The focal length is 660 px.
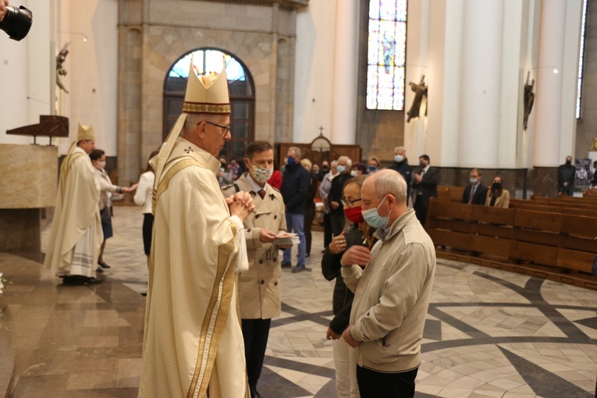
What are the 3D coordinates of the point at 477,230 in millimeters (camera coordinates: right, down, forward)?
(3023, 535, 11234)

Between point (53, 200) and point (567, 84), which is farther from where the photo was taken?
point (567, 84)

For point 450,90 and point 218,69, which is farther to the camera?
point 218,69

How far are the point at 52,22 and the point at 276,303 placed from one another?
529 inches

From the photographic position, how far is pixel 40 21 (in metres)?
12.9

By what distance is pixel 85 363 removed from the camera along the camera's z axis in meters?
4.95

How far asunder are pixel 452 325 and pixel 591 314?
178 cm

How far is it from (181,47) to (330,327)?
18.7 metres

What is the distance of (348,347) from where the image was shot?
397cm

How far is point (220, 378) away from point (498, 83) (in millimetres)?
15990

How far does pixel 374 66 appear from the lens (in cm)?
2573

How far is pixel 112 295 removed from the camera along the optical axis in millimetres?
7324

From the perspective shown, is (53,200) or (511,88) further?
(511,88)

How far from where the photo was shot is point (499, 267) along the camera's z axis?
1043 centimetres

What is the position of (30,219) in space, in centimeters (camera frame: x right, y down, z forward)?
(-398, 31, 985)

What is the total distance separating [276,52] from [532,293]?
14876 millimetres

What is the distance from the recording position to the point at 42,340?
17.9 feet

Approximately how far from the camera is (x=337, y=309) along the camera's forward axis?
4051 millimetres

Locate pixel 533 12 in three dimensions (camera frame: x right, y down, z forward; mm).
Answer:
(6874, -5470, 19438)

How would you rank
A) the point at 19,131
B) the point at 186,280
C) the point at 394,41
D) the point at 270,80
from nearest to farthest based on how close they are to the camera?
the point at 186,280, the point at 19,131, the point at 270,80, the point at 394,41

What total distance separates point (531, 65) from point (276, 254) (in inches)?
662

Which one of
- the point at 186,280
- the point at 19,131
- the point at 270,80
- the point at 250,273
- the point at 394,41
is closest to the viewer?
the point at 186,280

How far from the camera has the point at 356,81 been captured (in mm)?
22594
